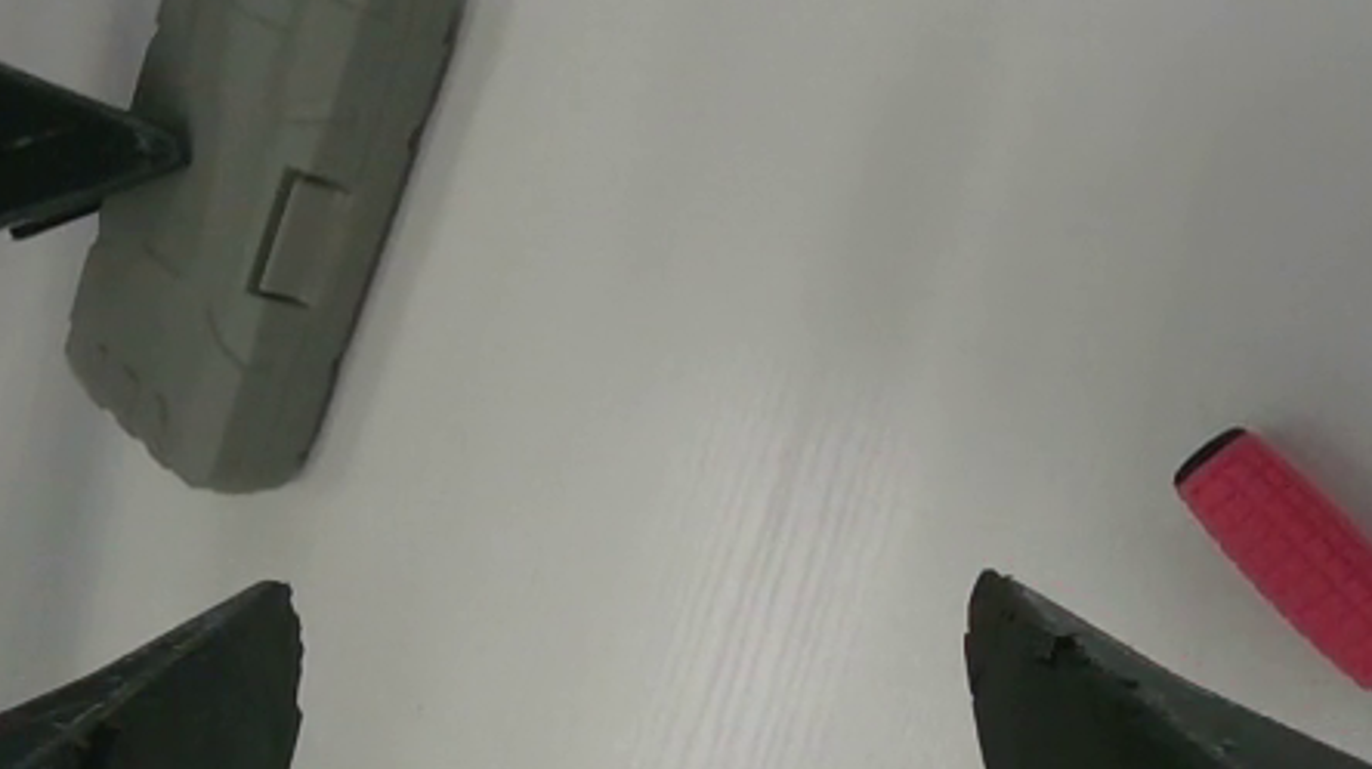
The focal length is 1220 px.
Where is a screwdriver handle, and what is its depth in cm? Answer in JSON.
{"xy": [1299, 557], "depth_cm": 23.6}
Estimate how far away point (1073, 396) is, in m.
0.284
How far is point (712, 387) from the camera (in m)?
0.346
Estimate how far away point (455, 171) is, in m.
0.416
